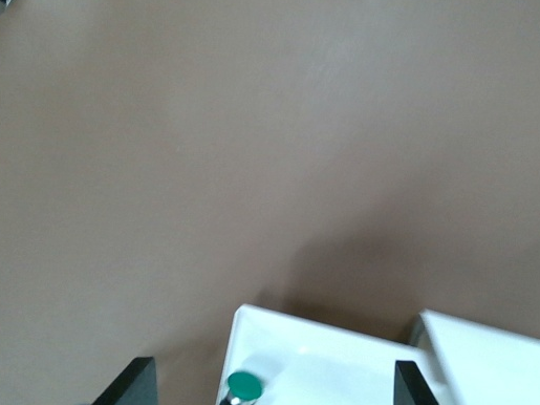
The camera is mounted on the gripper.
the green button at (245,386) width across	32mm
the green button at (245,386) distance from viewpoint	397mm
